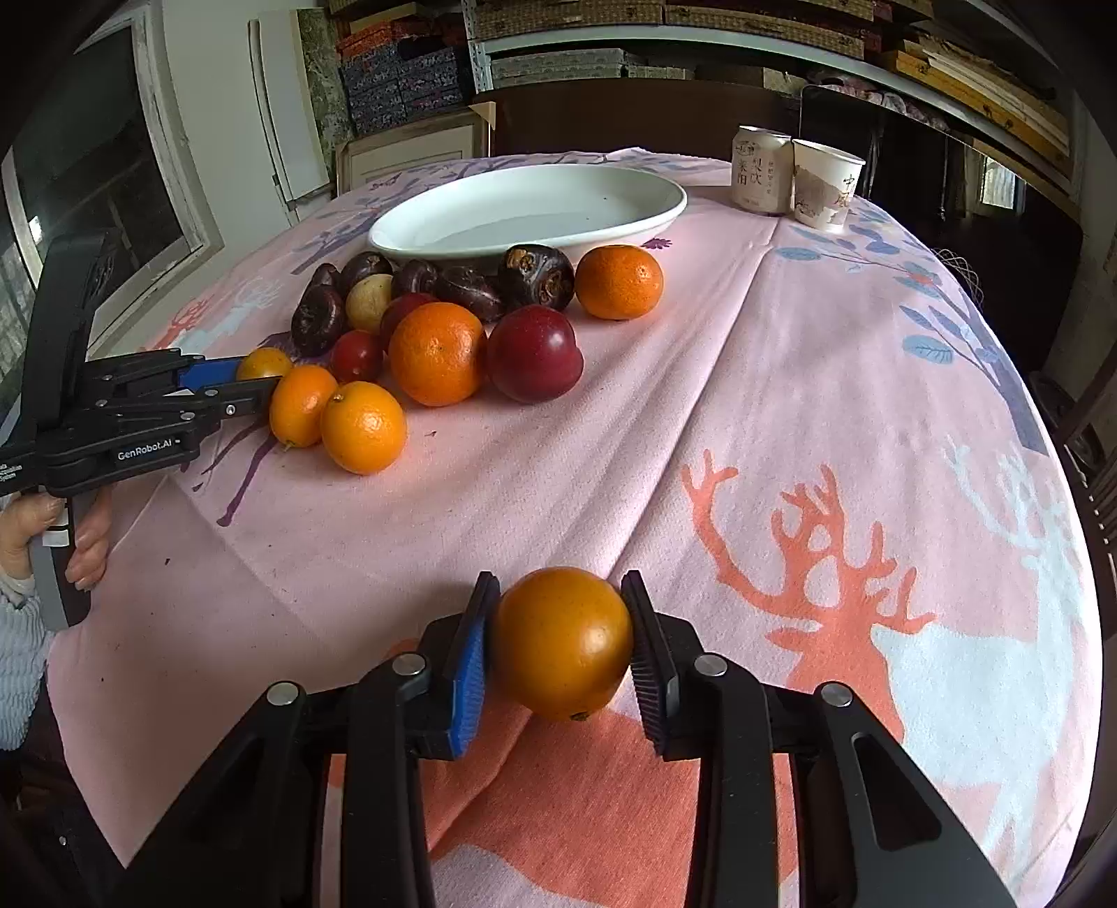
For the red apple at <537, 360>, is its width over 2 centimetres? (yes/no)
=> yes
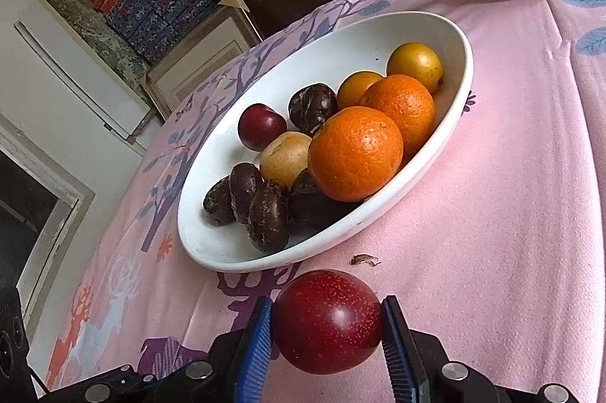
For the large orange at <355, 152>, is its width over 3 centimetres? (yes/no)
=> yes
